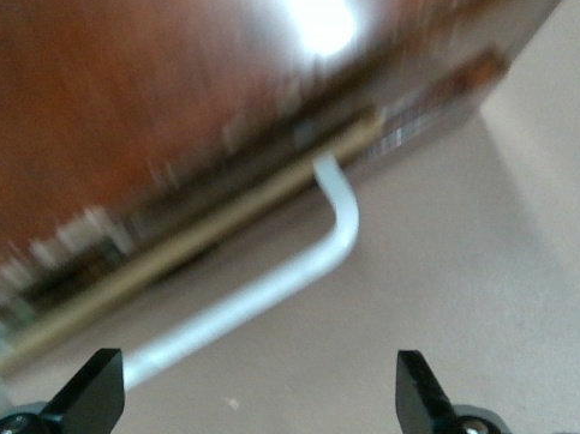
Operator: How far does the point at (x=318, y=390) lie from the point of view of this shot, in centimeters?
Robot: That's 30.6cm.
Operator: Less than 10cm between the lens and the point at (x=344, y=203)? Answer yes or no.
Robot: No
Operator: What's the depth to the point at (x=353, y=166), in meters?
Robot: I'd estimate 0.202m.
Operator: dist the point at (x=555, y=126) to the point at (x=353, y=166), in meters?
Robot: Around 0.160m, point to point.
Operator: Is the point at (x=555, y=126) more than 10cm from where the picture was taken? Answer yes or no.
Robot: Yes
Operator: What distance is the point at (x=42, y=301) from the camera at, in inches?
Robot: Estimated at 5.3in.
